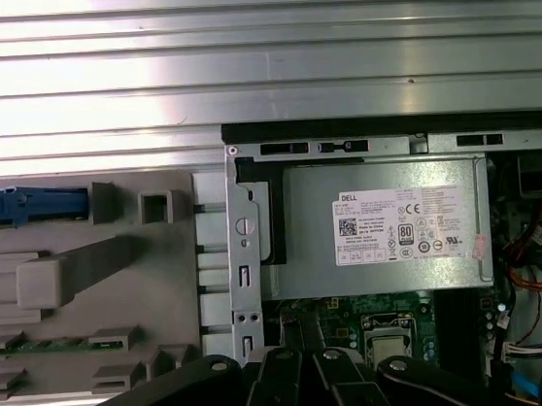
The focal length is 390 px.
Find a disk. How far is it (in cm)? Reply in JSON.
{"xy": [24, 207], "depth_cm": 24.9}
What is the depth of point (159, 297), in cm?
36.9
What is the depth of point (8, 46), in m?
0.381
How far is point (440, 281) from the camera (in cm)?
22.3
